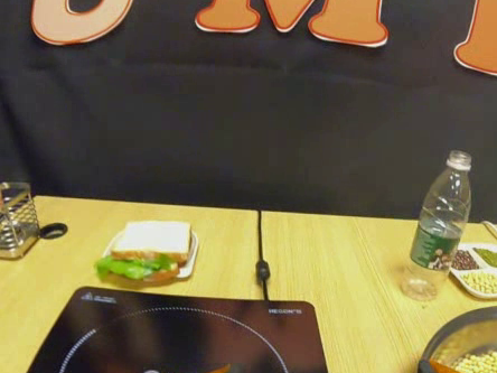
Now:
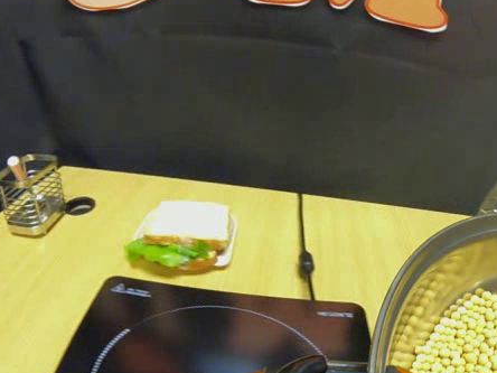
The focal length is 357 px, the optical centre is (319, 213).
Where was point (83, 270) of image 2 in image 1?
[57, 287]
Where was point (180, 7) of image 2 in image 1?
[139, 37]
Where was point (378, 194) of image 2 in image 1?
[336, 206]
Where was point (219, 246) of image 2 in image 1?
[181, 259]
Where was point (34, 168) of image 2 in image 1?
[9, 196]
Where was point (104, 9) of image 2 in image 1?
[69, 42]
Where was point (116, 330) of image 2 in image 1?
[84, 331]
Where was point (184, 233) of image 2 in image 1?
[147, 248]
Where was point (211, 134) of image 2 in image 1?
[172, 158]
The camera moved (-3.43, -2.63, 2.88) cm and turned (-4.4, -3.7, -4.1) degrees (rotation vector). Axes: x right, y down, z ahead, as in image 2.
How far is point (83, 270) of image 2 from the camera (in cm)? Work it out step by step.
Match in image 1: (57, 287)
Lens distortion: too large to triangulate
Estimated depth ~ 38.1 cm
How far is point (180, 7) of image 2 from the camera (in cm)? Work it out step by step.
Match in image 1: (139, 37)
Lens distortion: too large to triangulate
Estimated depth ~ 51.0 cm
